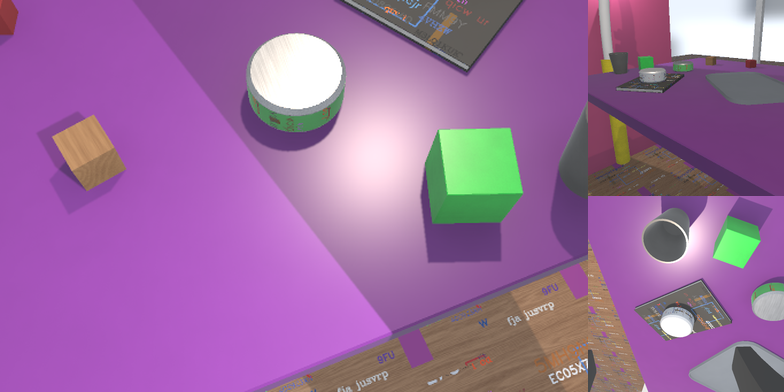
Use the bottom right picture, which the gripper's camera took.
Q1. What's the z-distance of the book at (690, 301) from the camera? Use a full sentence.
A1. In camera coordinates, the book at (690, 301) has a depth of 48.8 cm.

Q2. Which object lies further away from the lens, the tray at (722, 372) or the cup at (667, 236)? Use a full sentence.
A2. Seen from the camera, of the tray at (722, 372) and the cup at (667, 236) the further one is the tray.

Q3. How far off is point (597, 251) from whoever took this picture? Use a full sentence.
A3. Along the camera's viewing axis, point (597, 251) is 44.9 cm out.

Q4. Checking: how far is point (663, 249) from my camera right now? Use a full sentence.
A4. By my estimate, point (663, 249) is 35.6 cm from the camera.

